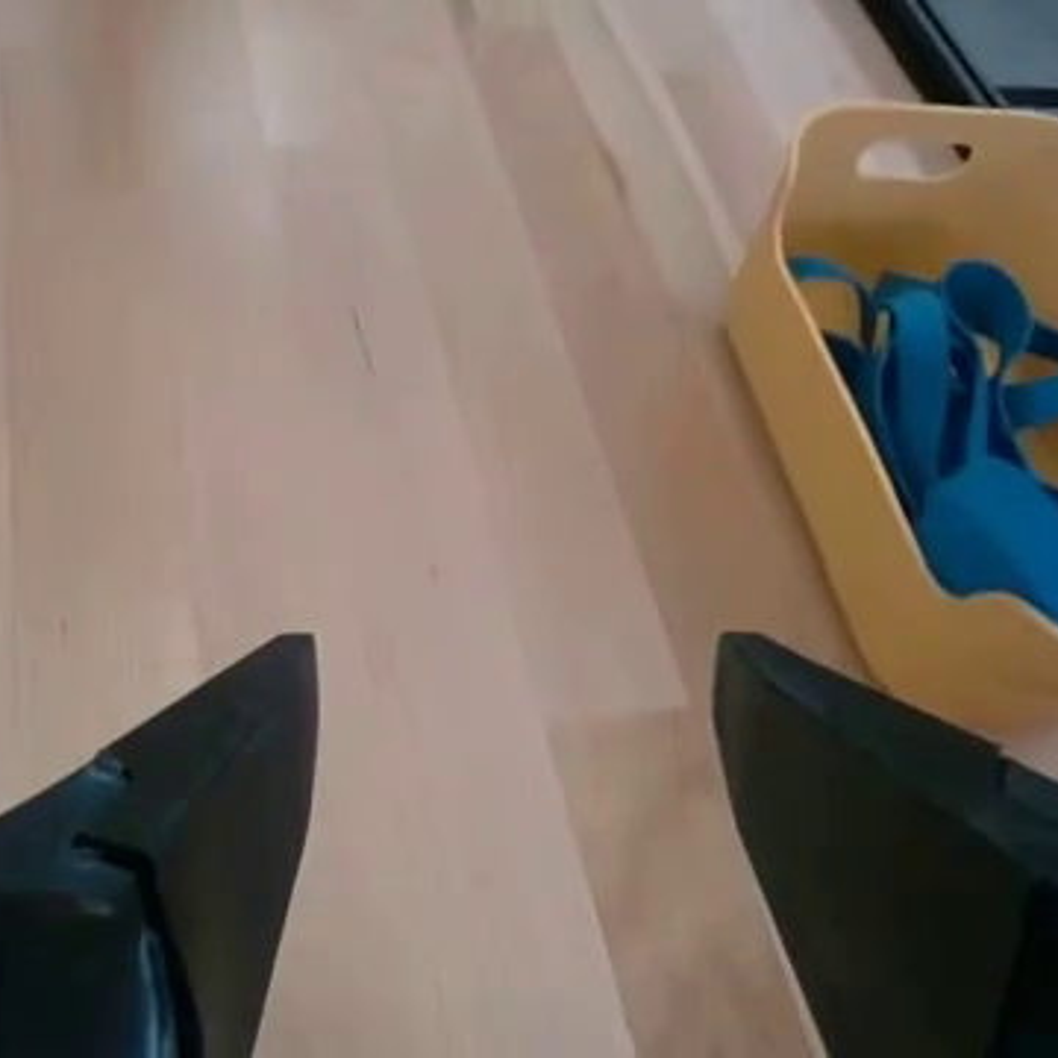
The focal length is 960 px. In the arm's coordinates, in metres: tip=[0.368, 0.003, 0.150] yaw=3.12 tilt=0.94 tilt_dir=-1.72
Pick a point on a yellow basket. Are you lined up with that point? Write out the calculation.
Yellow basket: at (1053, 207)
Where the gripper would land, going straight down: (356, 922)
Error right in the image ≈ 0.238 m
Error up in the image ≈ 0.242 m
Image right, in the arm's axes = (cos(yaw), sin(yaw)) = (cos(3.12), sin(3.12)) = (-1.000, 0.022)
Image up, in the arm's axes = (-sin(yaw), cos(yaw)) = (-0.022, -1.000)
Move = error right × image right + error up × image up = 0.238 × (-1.000, 0.022) + 0.242 × (-0.022, -1.000) = (-0.243, -0.237) m
Target = tip + move = (0.368, 0.003) + (-0.243, -0.237) = (0.125, -0.234) m
Length of the move = √((-0.243)² + (-0.237)²) = 0.339 m
Lined up (within 0.02 m)? 0.339 ≥ 0.02, so no
